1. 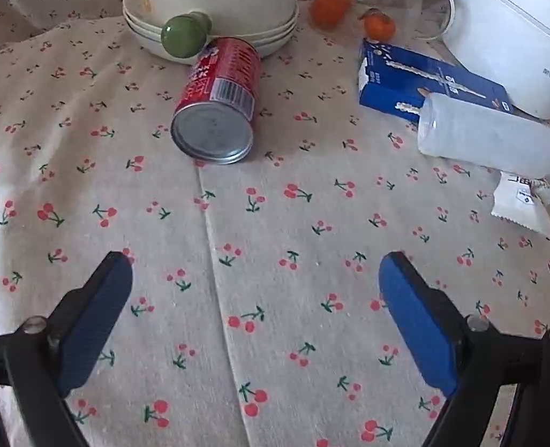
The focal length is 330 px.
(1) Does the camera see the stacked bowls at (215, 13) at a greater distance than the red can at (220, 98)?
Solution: Yes.
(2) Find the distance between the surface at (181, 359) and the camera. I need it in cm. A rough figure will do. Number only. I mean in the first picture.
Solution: 14
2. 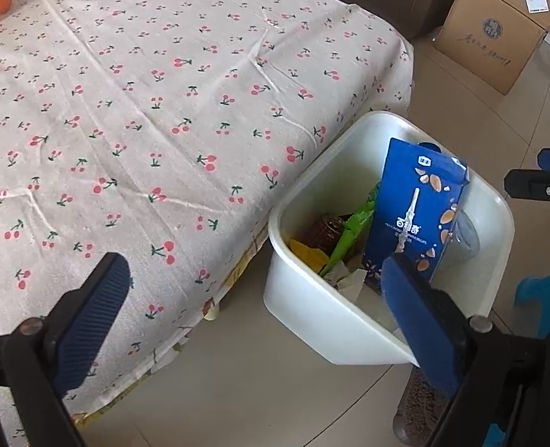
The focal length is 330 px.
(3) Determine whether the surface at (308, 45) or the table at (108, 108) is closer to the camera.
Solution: table at (108, 108)
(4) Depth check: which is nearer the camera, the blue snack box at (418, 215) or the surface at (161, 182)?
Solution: surface at (161, 182)
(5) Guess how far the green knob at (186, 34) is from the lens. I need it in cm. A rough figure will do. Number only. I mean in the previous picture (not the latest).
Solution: 18
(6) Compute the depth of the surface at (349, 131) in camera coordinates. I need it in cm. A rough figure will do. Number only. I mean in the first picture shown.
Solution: 25
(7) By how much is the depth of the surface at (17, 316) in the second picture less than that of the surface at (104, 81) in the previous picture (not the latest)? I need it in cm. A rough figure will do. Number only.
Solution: 8
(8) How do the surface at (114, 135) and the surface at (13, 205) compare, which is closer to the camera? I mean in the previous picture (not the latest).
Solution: surface at (13, 205)
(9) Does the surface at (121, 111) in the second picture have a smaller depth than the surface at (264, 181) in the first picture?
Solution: No.
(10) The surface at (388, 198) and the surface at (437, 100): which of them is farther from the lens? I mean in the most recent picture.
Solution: surface at (437, 100)
